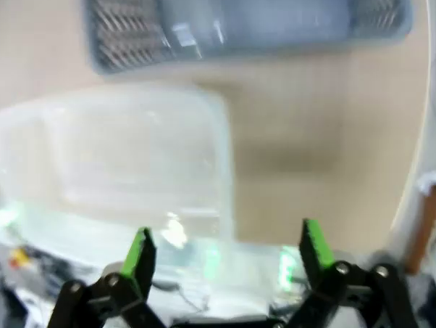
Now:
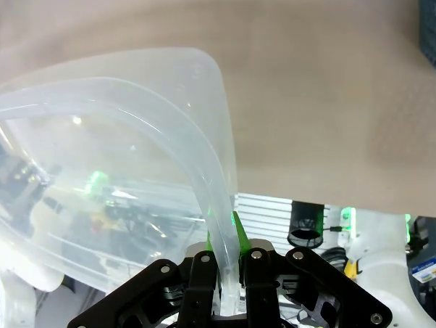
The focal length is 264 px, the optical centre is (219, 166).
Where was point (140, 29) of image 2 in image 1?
[1, 75]
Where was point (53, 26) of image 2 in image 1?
out of view
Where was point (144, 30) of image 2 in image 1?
[2, 75]
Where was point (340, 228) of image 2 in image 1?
hidden
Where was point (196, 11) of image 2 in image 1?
[22, 59]
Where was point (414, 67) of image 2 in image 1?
[162, 63]
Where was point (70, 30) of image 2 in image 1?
out of view
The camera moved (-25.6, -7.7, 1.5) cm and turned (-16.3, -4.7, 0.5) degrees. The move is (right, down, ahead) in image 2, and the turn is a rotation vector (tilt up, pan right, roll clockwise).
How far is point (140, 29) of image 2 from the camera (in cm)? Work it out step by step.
Match in image 1: (1, 75)
Lens distortion: too large to triangulate
Depth ≈ 27.7 cm
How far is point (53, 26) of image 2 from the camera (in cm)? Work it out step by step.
Match in image 1: out of view, so can't triangulate
Depth ≈ 29.2 cm
